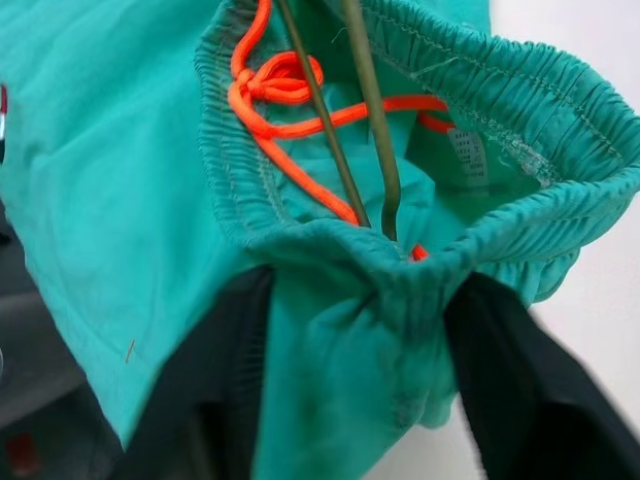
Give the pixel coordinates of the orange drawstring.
column 281, row 93
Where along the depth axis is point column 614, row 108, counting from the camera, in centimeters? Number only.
9.8
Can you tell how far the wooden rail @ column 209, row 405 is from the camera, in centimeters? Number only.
No wooden rail in view.
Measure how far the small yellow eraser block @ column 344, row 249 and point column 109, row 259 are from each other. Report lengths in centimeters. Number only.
Not in this picture.
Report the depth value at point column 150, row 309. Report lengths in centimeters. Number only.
13.6
